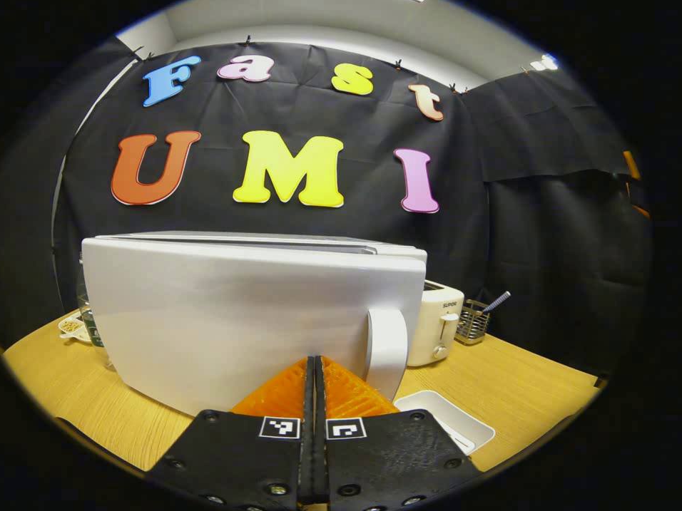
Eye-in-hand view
Question: How much distance separates the camera from the surface at 289,422? Reply in plain English.
Answer: Looking through the camera, the surface at 289,422 is about 6.0 centimetres away.

Question: Which of these two is further from the camera: the surface at 439,366, the surface at 180,325? Reply in plain English.
Answer: Checking the surface at 439,366 against the surface at 180,325, the farther from the camera turns out to be the surface at 439,366.

Question: Estimate depth: the surface at 337,107. Reply in plain English.
Answer: From where the picture was taken, the surface at 337,107 is about 68.2 centimetres away.

Question: The surface at 190,119 — depth? Reply in plain English.
Answer: Along the camera's viewing axis, the surface at 190,119 is 49.2 centimetres out.

Question: Which sits closer to the camera, the surface at 334,364 or the surface at 490,241, in this frame? Reply in plain English.
Answer: Of the surface at 334,364 and the surface at 490,241, nearest the camera position is the surface at 334,364.

Question: In three-dimensional space, how far apart are the surface at 490,241 and the surface at 289,422? Reply in plain English.
Answer: The estimated distance from the surface at 289,422 to the surface at 490,241 is 100.8 centimetres.

Question: Give an estimate of the distance between the surface at 334,364 and the surface at 439,366. Reply in plain English.
Answer: Between the surface at 334,364 and the surface at 439,366, the distance is 31.3 centimetres.

